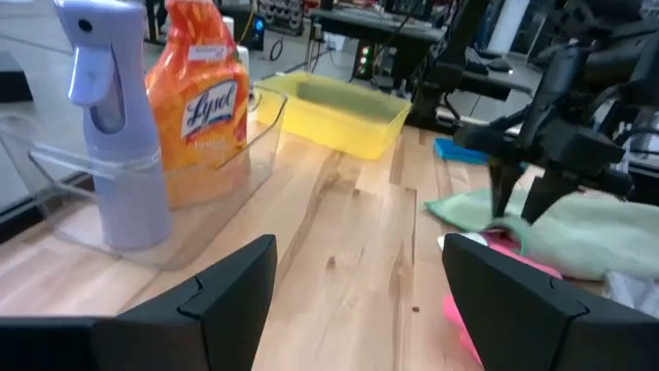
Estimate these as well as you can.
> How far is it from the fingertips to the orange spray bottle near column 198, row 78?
0.273 m
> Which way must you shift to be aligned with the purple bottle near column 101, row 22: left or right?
left
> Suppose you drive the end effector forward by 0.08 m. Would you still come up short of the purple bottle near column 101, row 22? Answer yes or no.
yes
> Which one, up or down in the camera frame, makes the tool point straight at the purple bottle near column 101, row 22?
up
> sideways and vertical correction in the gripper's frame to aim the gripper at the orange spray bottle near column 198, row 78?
0.137 m to the left, 0.046 m up
